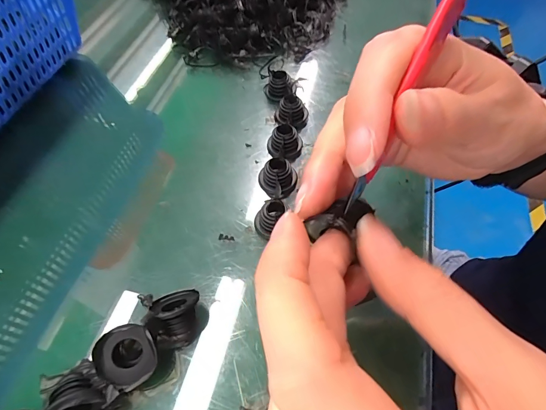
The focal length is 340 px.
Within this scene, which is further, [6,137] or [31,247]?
[31,247]

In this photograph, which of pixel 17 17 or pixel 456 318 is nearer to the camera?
pixel 456 318

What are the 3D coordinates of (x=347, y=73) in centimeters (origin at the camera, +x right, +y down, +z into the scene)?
(7.1, -12.4, 31.8)

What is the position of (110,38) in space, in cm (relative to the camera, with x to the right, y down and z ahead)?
(-39.9, -41.0, 84.8)

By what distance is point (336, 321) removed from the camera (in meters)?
0.094

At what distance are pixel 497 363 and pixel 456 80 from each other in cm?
10.2

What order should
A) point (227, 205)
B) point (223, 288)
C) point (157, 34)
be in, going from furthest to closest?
point (223, 288) → point (157, 34) → point (227, 205)

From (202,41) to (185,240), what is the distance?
1.220ft

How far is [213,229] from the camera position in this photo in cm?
64.0

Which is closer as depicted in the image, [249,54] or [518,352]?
[518,352]

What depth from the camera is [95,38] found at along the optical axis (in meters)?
0.840

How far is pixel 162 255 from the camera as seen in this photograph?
0.598 meters

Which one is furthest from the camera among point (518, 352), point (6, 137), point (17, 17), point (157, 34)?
point (157, 34)

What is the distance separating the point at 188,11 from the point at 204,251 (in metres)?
0.416

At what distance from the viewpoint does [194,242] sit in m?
0.628

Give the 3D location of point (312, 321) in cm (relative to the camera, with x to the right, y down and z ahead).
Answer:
(0.9, 2.5, 7.2)

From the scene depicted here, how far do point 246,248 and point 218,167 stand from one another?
168 mm

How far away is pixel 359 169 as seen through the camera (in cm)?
9.6

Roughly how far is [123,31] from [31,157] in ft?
2.219

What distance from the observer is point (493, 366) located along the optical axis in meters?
0.084

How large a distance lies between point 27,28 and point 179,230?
39.5 cm

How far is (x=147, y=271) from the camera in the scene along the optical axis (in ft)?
1.922

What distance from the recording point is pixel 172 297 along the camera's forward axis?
0.198 m
